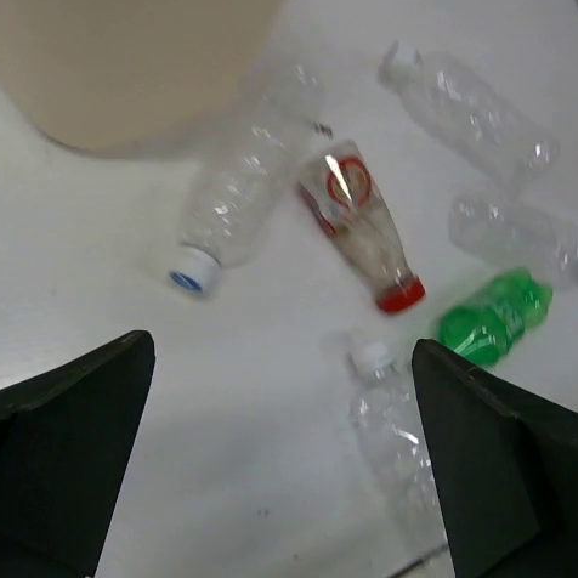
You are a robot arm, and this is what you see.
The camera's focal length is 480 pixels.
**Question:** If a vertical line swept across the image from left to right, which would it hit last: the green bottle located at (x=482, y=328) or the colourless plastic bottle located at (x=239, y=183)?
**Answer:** The green bottle

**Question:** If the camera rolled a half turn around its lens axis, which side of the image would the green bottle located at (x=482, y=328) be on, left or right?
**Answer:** Left

